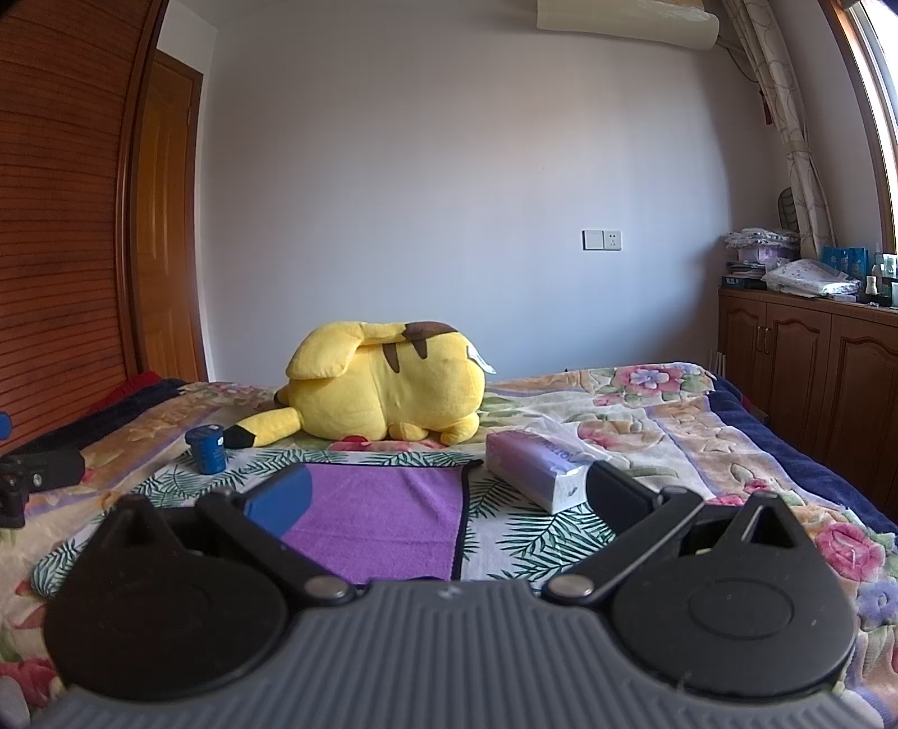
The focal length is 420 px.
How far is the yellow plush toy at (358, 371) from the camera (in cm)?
78.4
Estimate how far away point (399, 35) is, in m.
1.463
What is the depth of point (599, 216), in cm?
157.7
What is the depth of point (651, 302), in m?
1.623
